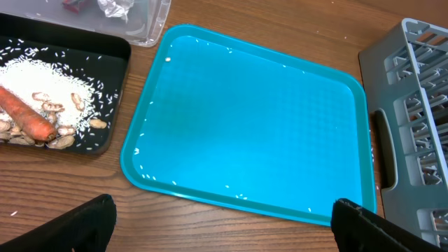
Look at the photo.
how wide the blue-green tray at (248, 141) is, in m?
0.410 m

